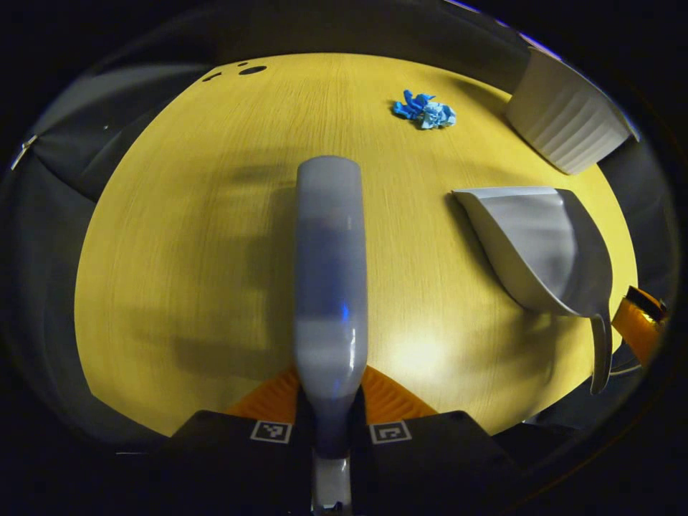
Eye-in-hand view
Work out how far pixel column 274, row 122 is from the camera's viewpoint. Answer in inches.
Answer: 7.9 inches
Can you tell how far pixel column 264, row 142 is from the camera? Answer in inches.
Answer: 7.4 inches
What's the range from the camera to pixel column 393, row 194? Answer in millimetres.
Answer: 179 millimetres
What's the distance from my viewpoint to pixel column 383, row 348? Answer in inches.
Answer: 5.6 inches
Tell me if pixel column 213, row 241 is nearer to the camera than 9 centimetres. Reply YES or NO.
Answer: NO
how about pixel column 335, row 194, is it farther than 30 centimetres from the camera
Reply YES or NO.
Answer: NO
